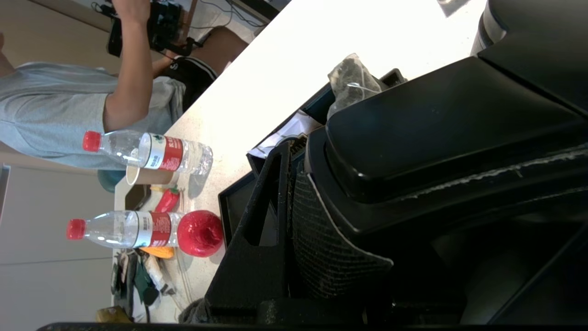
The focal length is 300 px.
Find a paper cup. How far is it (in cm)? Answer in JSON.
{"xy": [141, 176], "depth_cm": 63.1}
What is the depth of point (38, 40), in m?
2.188
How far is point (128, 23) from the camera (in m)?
0.770
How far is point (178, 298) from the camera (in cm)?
60.8
